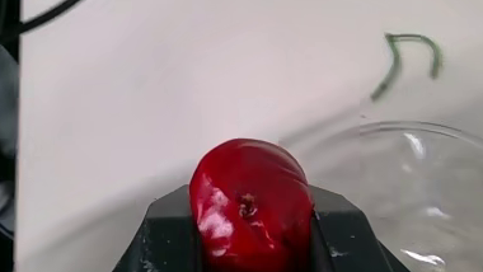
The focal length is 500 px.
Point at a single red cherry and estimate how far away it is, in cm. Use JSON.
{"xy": [248, 231], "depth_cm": 7.2}
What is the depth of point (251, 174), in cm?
7.7
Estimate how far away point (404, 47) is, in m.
0.275
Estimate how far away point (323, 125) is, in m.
0.261
